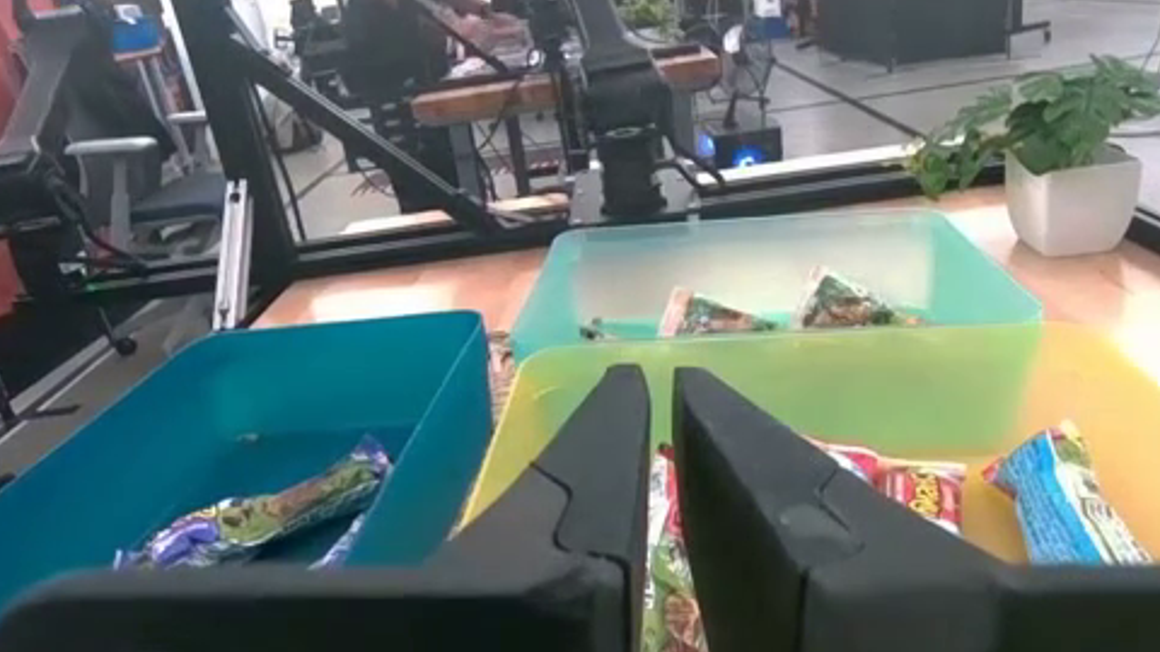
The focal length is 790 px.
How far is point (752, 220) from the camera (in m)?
0.54
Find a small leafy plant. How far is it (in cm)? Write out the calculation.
Position in the image: (1045, 119)
Edge pixels: (1022, 77), (1050, 170)
Apparent size = √((1050 - 1022)² + (170 - 77)²) = 97 px
Physical size ≈ 6.6 cm
Distance = focal length × physical size / apparent size = 790 × 6.6 / 97 = 53.8 cm
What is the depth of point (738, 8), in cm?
422.6
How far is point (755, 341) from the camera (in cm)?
35.5
